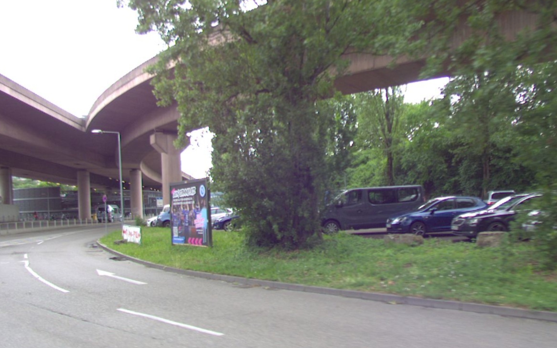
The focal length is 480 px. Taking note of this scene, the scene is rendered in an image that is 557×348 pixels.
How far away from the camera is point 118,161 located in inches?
2977

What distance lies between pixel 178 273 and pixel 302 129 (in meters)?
5.43

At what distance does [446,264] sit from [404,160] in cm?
3189

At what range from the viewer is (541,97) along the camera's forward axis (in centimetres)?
923

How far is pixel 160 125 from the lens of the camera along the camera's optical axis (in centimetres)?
4755

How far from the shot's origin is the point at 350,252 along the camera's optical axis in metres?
13.3

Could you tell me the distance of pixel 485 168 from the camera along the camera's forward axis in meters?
35.6

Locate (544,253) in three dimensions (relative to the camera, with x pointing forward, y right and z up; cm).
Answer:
(1005, 577, -168)

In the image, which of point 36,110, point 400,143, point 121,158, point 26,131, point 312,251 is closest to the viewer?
point 312,251

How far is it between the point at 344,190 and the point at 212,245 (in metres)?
6.47

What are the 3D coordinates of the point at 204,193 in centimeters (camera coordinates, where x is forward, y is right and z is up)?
(1905, -295, -76)

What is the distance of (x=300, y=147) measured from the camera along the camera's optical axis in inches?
588

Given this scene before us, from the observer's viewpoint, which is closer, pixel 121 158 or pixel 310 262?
pixel 310 262

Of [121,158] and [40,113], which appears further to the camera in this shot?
[121,158]

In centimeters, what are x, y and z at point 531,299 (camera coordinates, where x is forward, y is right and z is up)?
(717, 393, -190)

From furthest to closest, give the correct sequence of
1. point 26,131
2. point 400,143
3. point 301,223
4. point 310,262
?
point 26,131
point 400,143
point 301,223
point 310,262

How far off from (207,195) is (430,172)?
3048 centimetres

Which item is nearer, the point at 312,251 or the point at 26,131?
the point at 312,251

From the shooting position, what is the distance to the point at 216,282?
444 inches

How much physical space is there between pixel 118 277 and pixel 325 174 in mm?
6623

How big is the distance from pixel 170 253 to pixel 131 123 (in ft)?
136

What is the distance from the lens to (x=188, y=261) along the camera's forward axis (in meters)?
15.0

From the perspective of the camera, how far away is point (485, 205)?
1556 centimetres
